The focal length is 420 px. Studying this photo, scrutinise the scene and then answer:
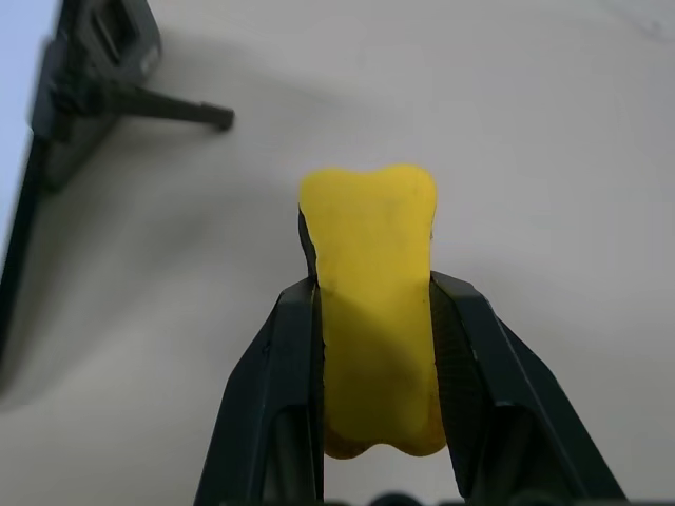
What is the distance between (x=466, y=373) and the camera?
2.70 inches

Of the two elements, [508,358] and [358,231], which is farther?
[358,231]

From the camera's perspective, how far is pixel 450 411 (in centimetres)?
7.7

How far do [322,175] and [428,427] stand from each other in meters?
0.06

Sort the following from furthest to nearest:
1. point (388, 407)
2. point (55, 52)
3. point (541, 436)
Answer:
point (55, 52), point (388, 407), point (541, 436)

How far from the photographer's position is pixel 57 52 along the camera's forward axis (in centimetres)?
12.9

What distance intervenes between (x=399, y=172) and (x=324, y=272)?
35 millimetres

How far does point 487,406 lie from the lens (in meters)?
0.06

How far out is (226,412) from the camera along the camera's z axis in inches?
2.44

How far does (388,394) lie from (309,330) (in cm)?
2.7

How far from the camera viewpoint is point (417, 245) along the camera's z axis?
0.322 ft

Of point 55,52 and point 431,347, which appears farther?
point 55,52

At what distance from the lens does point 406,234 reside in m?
0.10

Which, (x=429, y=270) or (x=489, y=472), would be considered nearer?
(x=489, y=472)

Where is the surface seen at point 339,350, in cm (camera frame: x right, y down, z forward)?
(0.2, 2.1, 8.9)

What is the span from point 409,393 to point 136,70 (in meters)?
0.22

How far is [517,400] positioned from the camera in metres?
0.06

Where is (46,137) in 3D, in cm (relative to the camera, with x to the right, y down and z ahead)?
(-9.2, -3.7, 13.3)

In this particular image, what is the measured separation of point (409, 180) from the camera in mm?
107

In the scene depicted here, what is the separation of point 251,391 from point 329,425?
0.03 m

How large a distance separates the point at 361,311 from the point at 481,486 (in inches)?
1.54

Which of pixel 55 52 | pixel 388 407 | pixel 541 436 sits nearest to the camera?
pixel 541 436

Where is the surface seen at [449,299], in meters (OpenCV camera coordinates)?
(0.023, 0.009, 0.081)
